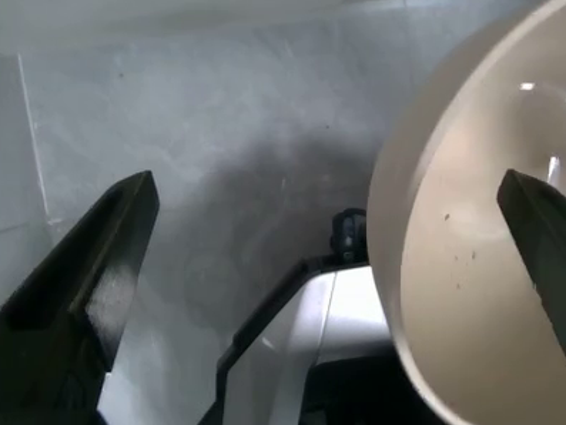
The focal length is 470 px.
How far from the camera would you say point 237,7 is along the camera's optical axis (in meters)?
0.466

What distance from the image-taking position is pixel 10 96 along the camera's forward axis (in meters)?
0.613

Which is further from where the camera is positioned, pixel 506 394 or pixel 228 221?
pixel 228 221

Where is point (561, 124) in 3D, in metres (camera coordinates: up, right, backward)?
(0.031, 0.098, -0.158)

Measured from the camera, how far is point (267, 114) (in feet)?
2.159

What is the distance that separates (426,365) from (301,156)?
540 mm

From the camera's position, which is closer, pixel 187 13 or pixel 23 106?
pixel 187 13

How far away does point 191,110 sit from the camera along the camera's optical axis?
0.652 metres

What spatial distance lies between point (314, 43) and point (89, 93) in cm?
31.9

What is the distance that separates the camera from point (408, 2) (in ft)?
2.097

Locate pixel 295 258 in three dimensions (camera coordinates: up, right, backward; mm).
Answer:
(-69, 20, -700)

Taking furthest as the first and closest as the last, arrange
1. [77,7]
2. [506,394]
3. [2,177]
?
[2,177] → [77,7] → [506,394]

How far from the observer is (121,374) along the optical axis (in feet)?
2.367

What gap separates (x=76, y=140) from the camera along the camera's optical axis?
65.1cm

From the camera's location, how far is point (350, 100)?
0.660 metres

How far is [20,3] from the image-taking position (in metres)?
0.395

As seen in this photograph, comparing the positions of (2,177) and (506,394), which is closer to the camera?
(506,394)

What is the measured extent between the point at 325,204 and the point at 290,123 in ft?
0.425

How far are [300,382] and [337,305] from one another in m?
0.092

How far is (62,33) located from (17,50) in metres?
0.084

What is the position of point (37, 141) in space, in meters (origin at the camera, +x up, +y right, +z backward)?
(0.099, -0.340, -0.650)

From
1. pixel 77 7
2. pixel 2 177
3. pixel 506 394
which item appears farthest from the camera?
pixel 2 177

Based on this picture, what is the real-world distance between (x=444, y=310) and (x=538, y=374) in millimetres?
37
